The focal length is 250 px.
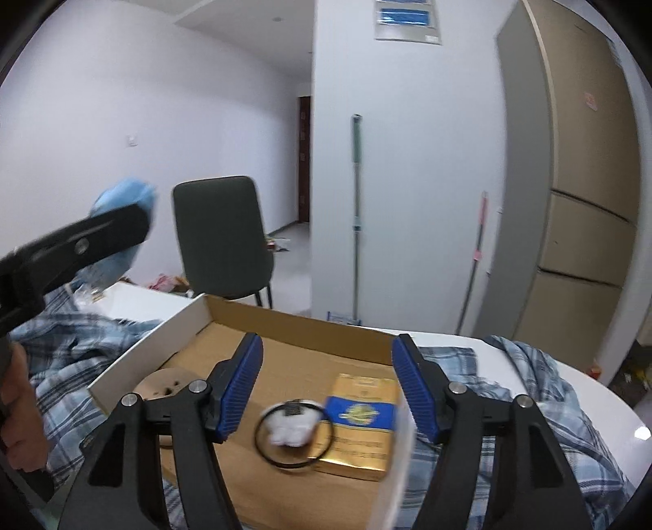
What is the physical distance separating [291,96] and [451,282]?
3689 mm

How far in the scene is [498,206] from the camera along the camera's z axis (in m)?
0.959

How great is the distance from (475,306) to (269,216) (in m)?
2.860

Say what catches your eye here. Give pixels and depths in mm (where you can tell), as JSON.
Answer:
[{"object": "white table", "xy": [603, 404]}, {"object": "pack", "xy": [126, 194], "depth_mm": 90}, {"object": "box", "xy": [285, 326], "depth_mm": 253}]

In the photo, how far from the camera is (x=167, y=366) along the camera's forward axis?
0.701 feet

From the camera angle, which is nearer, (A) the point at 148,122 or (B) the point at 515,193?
(B) the point at 515,193

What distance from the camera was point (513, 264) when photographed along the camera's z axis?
2.594ft

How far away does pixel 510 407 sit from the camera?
0.199ft

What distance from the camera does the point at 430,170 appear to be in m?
1.016

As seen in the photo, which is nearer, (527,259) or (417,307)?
(527,259)

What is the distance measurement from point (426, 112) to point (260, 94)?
8.243ft

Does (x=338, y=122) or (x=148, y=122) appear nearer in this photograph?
(x=338, y=122)

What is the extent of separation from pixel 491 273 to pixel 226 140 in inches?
101.34

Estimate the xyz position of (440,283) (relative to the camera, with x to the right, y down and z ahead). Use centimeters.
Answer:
(59.5, 6.0, 119.7)

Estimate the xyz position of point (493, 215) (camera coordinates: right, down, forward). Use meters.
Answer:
(0.811, -0.273, 0.984)

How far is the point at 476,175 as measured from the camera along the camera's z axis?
0.946 meters

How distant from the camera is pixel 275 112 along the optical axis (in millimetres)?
2912

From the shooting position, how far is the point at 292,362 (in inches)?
9.34
